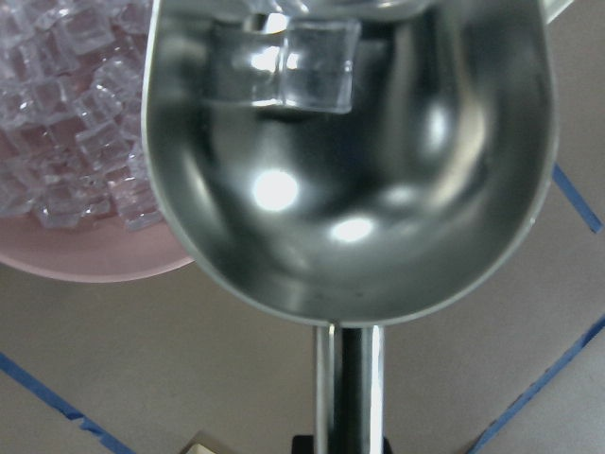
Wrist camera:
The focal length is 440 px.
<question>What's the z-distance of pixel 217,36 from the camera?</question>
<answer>around 5.1 inches</answer>
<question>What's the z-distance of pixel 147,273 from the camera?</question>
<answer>around 8.6 inches</answer>
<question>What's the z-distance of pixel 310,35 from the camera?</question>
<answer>around 5.2 inches</answer>
